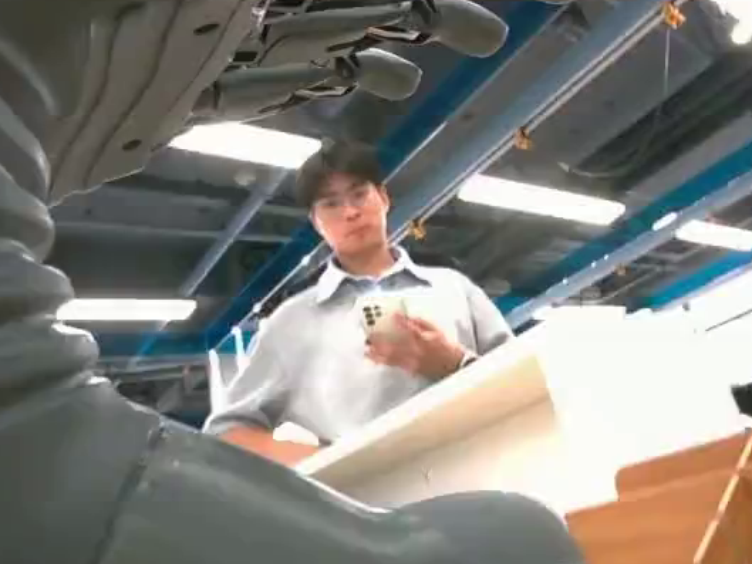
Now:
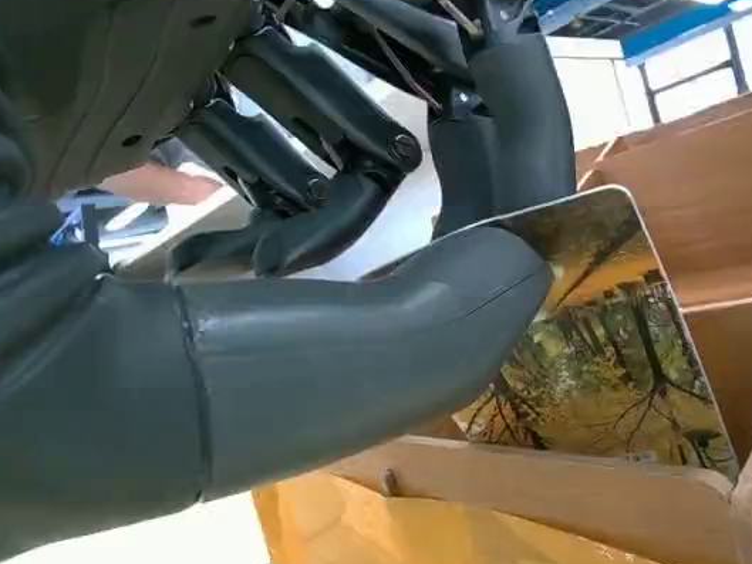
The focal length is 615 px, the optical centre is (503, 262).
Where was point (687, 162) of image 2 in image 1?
out of view
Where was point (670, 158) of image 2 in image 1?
out of view
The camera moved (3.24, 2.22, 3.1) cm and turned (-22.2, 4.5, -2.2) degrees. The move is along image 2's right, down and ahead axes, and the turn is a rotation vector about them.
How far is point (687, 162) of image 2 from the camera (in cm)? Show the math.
Same point in image 1: out of view, so can't triangulate
Depth ≈ 21.3 cm
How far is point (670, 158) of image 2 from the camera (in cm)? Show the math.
Same point in image 1: out of view, so can't triangulate
Depth ≈ 21.6 cm
